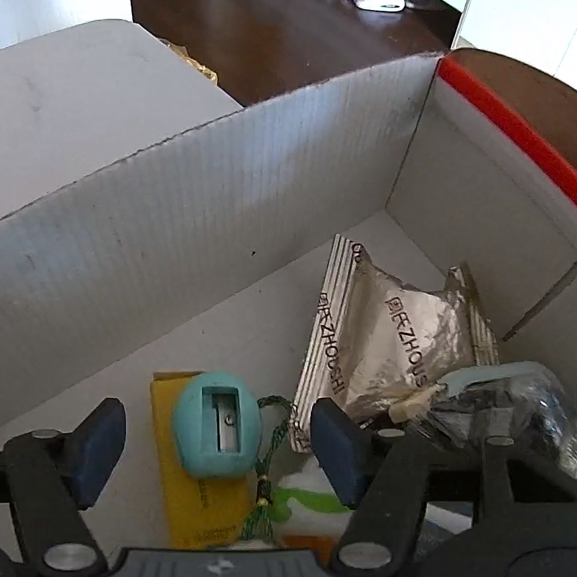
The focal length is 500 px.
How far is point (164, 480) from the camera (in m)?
0.171
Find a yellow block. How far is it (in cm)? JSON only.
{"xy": [207, 512], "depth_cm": 16.5}
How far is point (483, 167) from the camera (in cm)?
19.2
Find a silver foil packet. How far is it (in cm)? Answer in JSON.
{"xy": [382, 340], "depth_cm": 19.3}
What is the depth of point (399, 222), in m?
0.267
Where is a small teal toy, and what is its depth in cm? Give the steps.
Position in the image: (214, 415)
Endpoints: (214, 372), (218, 477)
Size in the image = √((218 − 214)² + (477 − 372)²) = 105 px
Actual size ≈ 3.6 cm
Depth = focal length × actual size ÷ size in the image = 500 × 3.6 ÷ 105 = 17.1 cm
